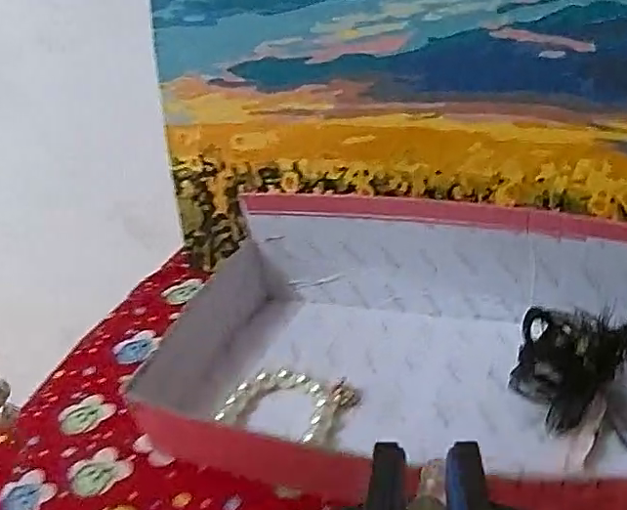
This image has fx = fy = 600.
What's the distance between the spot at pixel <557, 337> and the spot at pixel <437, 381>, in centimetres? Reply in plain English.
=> The 3D distance between the spot at pixel <557, 337> and the spot at pixel <437, 381> comes to 8.0 centimetres.
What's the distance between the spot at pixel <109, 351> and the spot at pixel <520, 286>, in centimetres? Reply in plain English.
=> The 3D distance between the spot at pixel <109, 351> and the spot at pixel <520, 286> comes to 30.2 centimetres.
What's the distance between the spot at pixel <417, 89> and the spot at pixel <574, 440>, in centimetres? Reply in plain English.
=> The 3D distance between the spot at pixel <417, 89> and the spot at pixel <574, 440> comes to 23.3 centimetres.
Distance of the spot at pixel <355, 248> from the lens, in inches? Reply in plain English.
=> From where the picture was taken, the spot at pixel <355, 248> is about 15.9 inches away.
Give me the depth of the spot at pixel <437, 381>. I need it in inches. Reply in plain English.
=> Measured from the camera, the spot at pixel <437, 381> is 13.6 inches away.
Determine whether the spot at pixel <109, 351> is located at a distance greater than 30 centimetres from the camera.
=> Yep.
